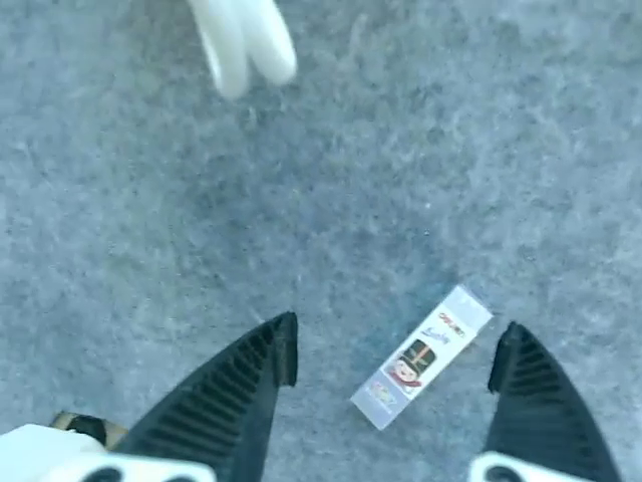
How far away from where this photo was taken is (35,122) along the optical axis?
0.233 m

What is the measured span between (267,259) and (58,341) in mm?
122

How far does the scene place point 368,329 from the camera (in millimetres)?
182

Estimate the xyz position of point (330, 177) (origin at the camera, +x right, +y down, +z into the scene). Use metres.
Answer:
(-0.001, -0.027, 0.187)

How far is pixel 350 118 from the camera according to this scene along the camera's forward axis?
185 millimetres

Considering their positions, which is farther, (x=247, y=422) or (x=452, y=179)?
(x=452, y=179)

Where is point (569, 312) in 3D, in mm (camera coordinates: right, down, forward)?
(84, 25, 160)

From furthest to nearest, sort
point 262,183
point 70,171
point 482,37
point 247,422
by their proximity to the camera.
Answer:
point 70,171 > point 262,183 > point 482,37 > point 247,422

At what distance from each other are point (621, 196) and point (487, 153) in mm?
47

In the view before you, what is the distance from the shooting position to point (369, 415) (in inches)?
6.80

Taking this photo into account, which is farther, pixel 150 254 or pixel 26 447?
pixel 150 254

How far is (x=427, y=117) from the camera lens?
17.5 cm

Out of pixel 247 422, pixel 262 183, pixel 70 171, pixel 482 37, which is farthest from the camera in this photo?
pixel 70 171

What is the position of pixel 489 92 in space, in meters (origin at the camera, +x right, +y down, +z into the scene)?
(0.058, -0.055, 0.168)

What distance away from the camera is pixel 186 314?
0.681ft

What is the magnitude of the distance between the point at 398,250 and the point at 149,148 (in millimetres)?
127

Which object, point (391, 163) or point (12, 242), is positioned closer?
point (391, 163)

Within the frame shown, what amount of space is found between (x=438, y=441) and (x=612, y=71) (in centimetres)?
14.7

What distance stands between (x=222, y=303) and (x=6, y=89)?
16.7 cm

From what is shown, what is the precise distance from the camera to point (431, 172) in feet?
0.572

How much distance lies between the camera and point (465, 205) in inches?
6.72

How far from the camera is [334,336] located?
187 mm

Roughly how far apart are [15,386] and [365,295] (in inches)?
7.71
